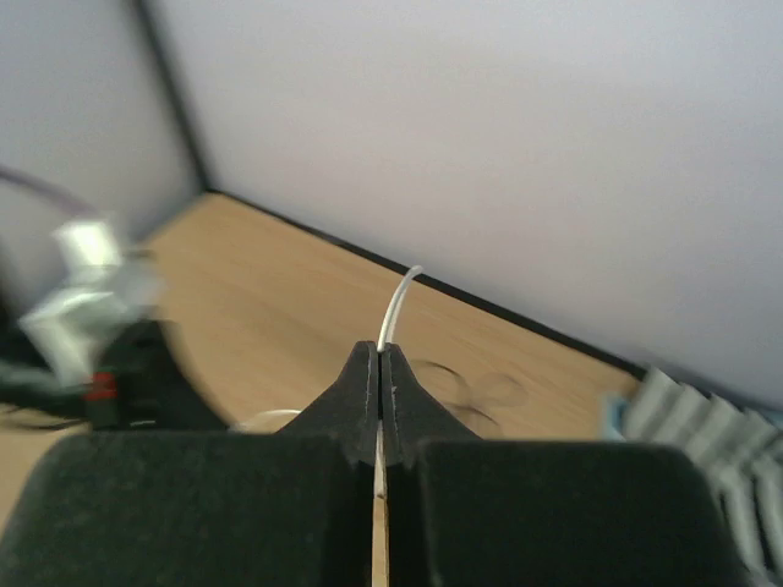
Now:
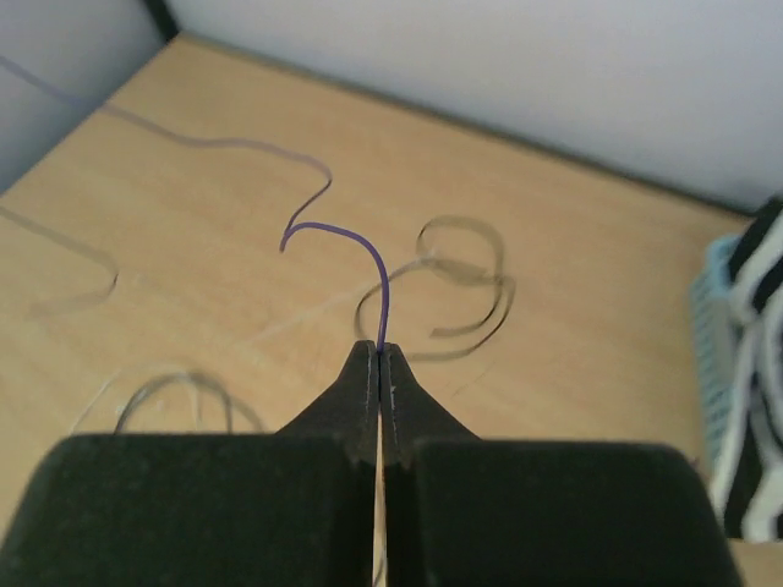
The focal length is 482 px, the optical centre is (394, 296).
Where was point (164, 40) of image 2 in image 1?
[197, 194]
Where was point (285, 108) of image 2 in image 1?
[296, 260]
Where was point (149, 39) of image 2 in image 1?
[184, 191]
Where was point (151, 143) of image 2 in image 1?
[183, 278]
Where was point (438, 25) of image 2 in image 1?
[419, 217]
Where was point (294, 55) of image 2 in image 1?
[306, 218]
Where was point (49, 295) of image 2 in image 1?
hidden
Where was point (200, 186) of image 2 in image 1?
[221, 317]
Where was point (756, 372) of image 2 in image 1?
hidden
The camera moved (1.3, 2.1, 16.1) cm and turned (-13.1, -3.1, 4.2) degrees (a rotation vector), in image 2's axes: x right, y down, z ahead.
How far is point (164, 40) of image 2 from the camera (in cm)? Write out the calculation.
Same point in image 1: (197, 194)
Lens distortion: small
Corrected for the turn = (197, 194) rotated by (13.1, 3.1, -4.2) degrees = (202, 90)
Shift in y = 90 - 40 = 50 px
Pixels from centre = 90 - 296 = -206 px
Depth = (focal length * move down - pixels from centre * move ahead) / shift = (482 * 2.1 - (-206) * 16.1) / 50 = (1012.2 - (-3316.6)) / 50 = 4328.8 / 50 = 86.6 cm
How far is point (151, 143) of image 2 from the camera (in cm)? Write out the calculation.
Same point in image 1: (183, 278)
Lens distortion: small
Corrected for the turn = (183, 278) rotated by (13.1, 3.1, -4.2) degrees = (203, 181)
Shift in x = 203 - 151 = 52 px
Pixels from centre = 203 - 394 = -191 px
Depth = (focal length * move right - pixels from centre * move ahead) / shift = (482 * 1.3 - (-191) * 16.1) / 52 = (626.6 - (-3075.1)) / 52 = 3701.7 / 52 = 71.2 cm
